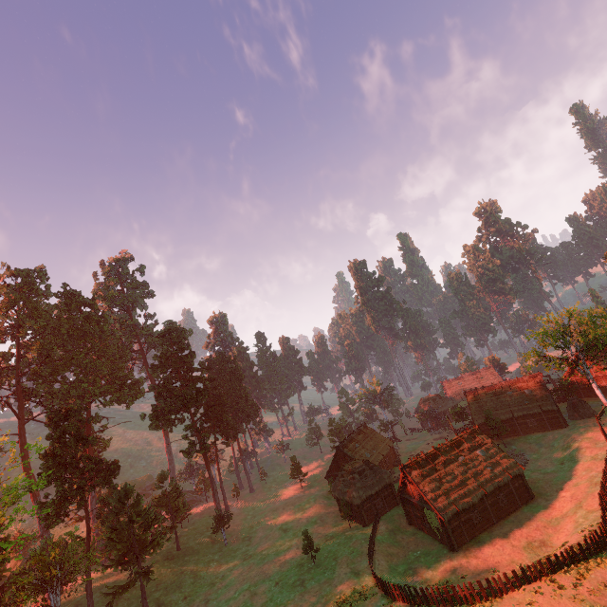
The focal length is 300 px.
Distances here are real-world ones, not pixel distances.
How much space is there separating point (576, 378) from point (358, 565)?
172 feet

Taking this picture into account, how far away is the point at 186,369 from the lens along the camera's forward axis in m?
60.4

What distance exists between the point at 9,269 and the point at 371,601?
77.3 meters

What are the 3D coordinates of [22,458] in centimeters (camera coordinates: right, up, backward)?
(-4421, -2438, -4772)

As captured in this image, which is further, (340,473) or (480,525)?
(340,473)

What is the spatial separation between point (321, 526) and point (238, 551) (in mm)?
12782

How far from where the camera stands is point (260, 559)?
1572 inches

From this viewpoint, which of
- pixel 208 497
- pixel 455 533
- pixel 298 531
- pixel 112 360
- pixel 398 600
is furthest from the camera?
pixel 208 497

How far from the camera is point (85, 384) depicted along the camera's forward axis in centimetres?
5141

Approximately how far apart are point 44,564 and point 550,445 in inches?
2629

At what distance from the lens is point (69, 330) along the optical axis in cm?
5675

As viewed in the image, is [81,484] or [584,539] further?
[81,484]

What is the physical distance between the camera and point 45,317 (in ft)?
177

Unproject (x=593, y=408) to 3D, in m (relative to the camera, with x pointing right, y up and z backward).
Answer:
(47.85, -17.31, -50.12)

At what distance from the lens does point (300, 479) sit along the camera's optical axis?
5959 cm

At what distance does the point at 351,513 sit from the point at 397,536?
6.75 metres

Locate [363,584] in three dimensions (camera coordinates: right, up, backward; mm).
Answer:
(5776, -26972, -29109)

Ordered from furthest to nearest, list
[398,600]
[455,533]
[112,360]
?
[112,360], [455,533], [398,600]

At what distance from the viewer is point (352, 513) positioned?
42.2 meters

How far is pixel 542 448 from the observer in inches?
1763

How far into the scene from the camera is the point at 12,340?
2181 inches

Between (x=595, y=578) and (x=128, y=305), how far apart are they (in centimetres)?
8290
